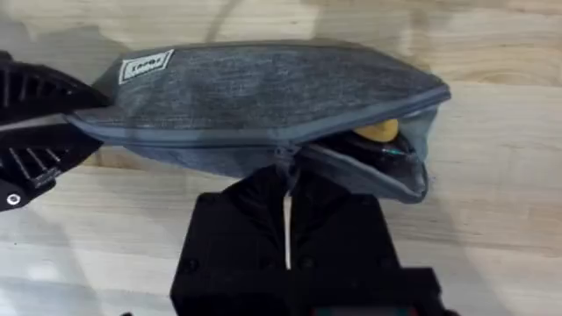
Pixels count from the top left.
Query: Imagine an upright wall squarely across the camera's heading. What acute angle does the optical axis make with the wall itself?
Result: 22°
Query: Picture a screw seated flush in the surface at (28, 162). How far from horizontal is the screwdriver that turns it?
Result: 43°
